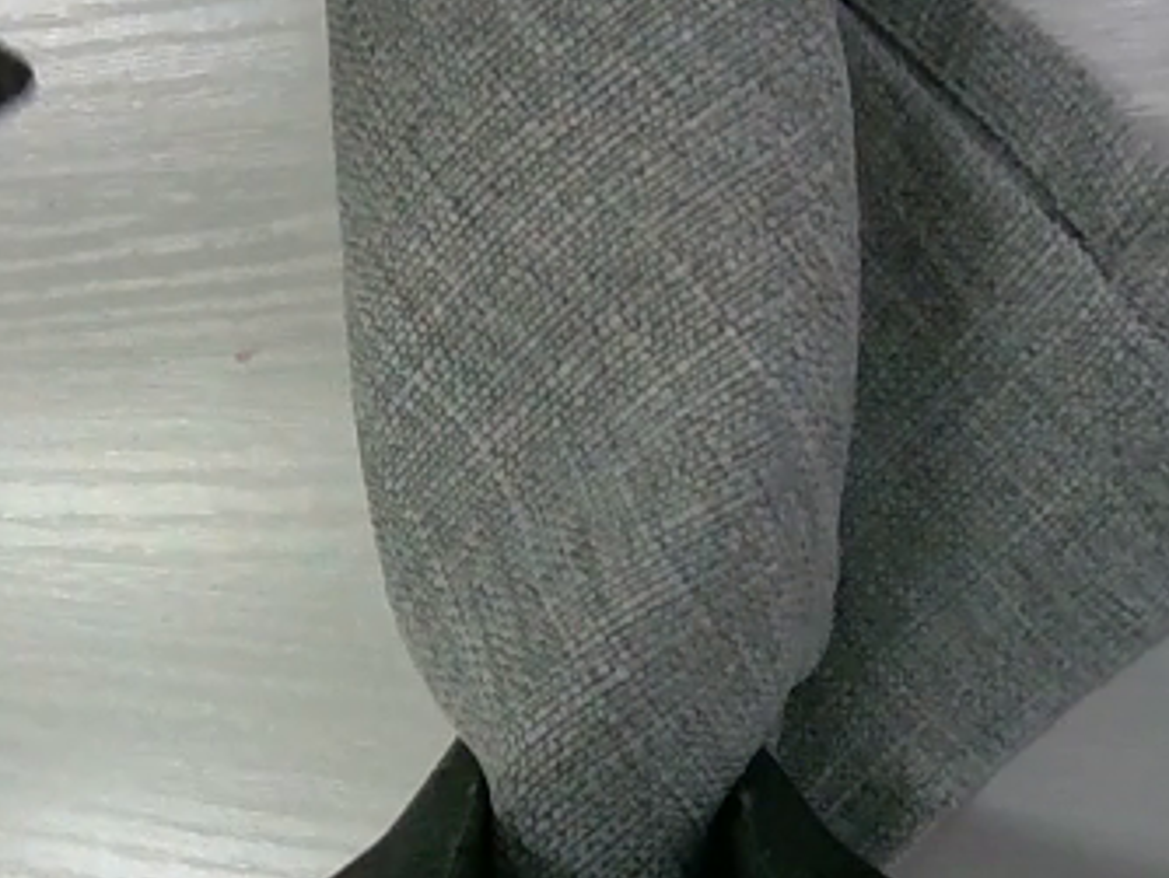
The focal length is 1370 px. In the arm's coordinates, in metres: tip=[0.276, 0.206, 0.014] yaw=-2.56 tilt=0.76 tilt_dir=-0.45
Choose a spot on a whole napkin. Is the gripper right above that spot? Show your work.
Whole napkin: pixel (782, 302)
Spot straight below the gripper: (655, 746)
Error right in the image ≈ 0.024 m
Error up in the image ≈ 0.051 m
Image right, in the arm's axes = (cos(yaw), sin(yaw)) = (cos(-2.56), sin(-2.56)) = (-0.836, -0.549)
Image up, in the arm's axes = (-sin(yaw), cos(yaw)) = (0.549, -0.836)
Move = error right · image right + error up · image up = 0.024 · (-0.836, -0.549) + 0.051 · (0.549, -0.836) = (0.008, -0.056) m
New position = tip + move = (0.276, 0.206) + (0.008, -0.056) = (0.284, 0.150) m
Distance to move = √(0.008² + (-0.056)²) = 0.057 m
Lined up (within 0.02 m)? 0.057 ≥ 0.02, so no
